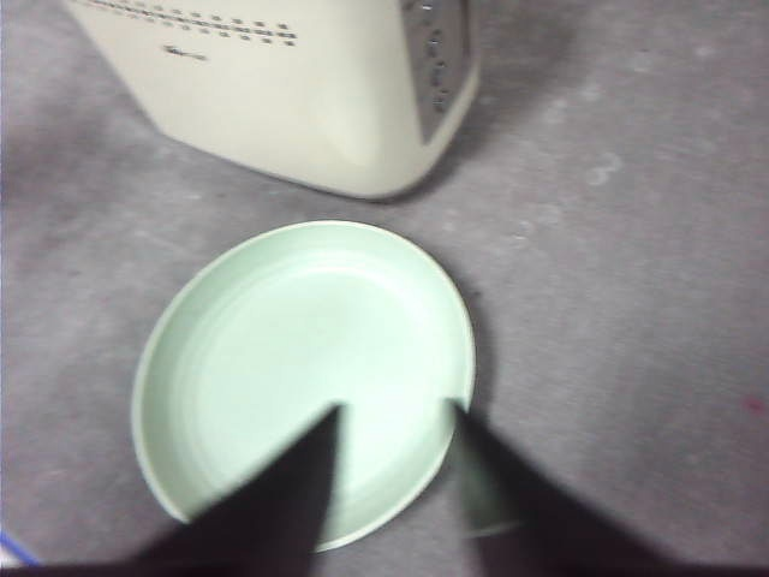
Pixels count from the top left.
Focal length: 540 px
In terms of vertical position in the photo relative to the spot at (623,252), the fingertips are further down.
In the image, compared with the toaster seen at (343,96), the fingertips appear lower.
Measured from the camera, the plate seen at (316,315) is 353 millimeters away.
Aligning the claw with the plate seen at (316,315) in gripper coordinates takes 51 millimeters left and 73 millimeters down.
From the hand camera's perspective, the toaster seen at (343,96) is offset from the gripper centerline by 62 millimeters up.
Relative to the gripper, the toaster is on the left.
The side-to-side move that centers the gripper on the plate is 51 millimeters left.
